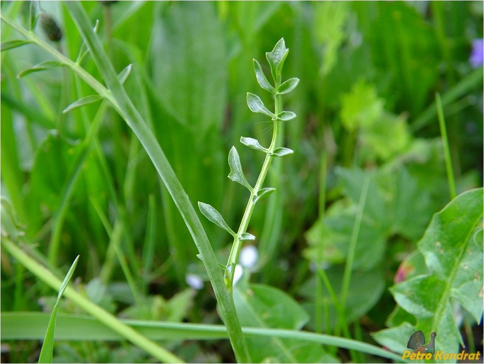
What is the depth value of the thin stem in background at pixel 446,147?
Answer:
17.8 cm
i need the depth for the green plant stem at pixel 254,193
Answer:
13.4 cm
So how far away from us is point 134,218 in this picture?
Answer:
23.5 cm
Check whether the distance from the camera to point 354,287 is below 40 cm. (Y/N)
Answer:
Y
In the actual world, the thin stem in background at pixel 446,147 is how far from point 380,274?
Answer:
5.1 cm
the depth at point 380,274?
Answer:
21.4 cm
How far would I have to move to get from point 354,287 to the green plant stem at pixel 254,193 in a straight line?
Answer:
8.9 cm
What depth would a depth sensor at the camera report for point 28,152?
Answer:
24.1 cm
